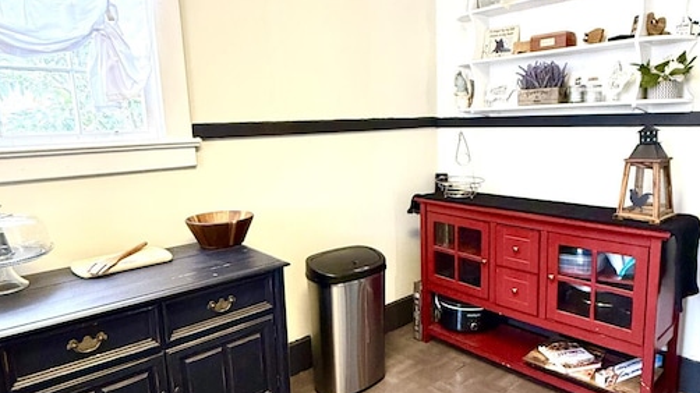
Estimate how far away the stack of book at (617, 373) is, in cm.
222.9
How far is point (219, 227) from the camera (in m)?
1.986
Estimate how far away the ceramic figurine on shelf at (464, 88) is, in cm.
299.0
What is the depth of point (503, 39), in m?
2.818
